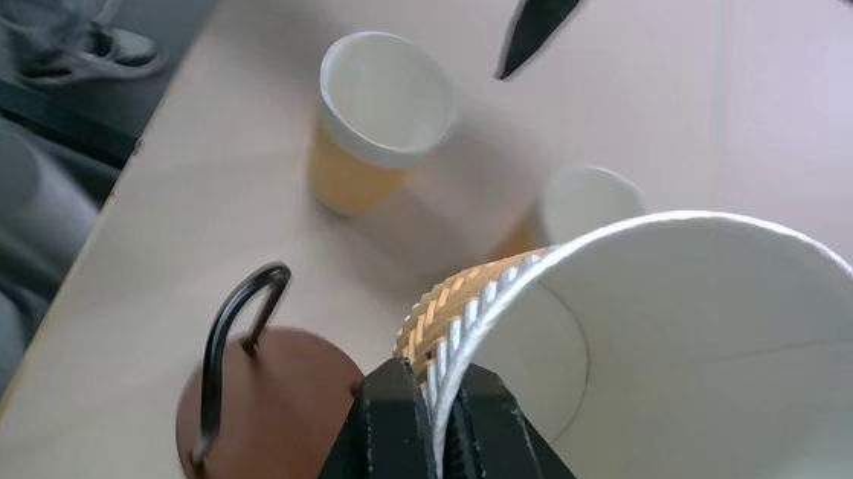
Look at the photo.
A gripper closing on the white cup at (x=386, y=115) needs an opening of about 67 millimeters.
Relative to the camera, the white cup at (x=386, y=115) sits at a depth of 322 millimeters.
